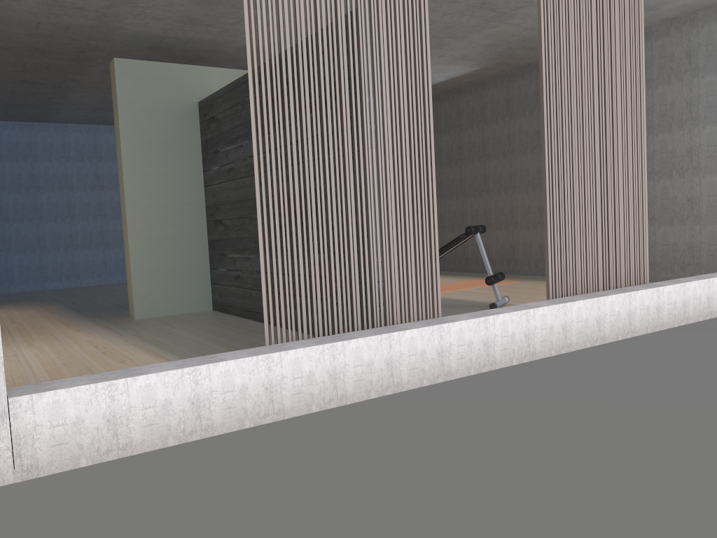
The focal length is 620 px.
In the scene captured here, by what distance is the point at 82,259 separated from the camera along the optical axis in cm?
1067

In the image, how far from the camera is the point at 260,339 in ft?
15.2

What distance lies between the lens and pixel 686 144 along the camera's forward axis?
6.48 metres

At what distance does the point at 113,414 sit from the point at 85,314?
471 centimetres

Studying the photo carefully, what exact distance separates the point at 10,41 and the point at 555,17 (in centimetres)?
512

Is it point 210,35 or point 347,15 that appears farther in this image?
point 210,35

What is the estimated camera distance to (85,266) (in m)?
10.7

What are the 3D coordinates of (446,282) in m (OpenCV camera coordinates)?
(1.14, 0.18, 8.07)

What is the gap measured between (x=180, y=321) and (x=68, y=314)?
1830 millimetres

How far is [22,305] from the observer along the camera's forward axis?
315 inches

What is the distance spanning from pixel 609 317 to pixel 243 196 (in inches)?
126

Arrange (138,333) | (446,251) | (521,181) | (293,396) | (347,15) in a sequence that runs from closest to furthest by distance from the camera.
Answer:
1. (293,396)
2. (347,15)
3. (138,333)
4. (446,251)
5. (521,181)

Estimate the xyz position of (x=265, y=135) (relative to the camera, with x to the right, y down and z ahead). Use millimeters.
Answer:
(-441, -634, 2952)

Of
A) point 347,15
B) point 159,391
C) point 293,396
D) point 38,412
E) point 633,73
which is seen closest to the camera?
point 38,412

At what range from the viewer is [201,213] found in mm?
6402

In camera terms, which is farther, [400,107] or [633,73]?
[633,73]

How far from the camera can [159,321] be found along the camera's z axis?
19.3 feet

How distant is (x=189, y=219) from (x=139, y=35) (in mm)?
1844

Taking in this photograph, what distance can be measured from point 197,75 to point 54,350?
317 cm

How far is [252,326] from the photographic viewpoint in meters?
5.25

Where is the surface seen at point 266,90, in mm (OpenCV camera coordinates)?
(-739, -1437, 4987)

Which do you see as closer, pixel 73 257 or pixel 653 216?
pixel 653 216

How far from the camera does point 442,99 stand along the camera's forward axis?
958 cm
